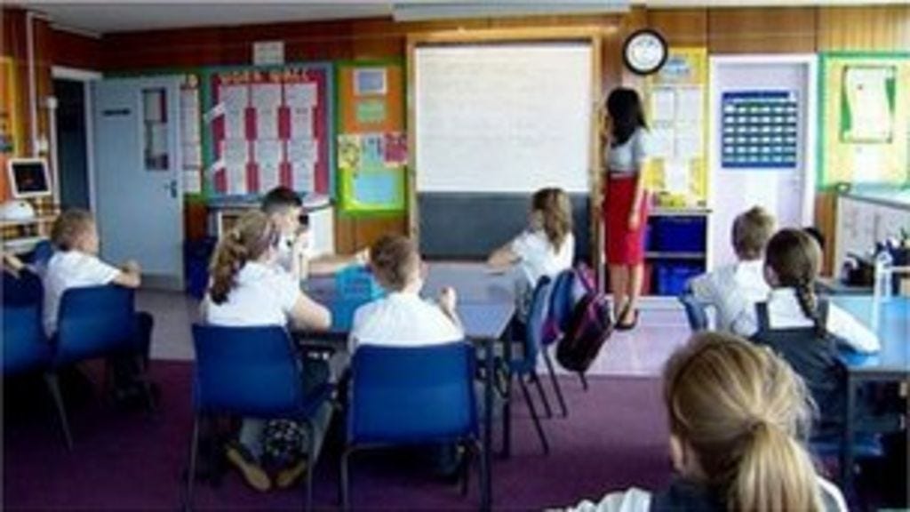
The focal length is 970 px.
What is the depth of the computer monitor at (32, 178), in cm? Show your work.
Edges: (8, 178), (50, 178)
Actual size ≈ 30.6 cm
Size in the image = 50 - 8 = 42 px
Distance from the camera = focal length × actual size / size in the image = 970 × 30.6 / 42 = 706.7 cm
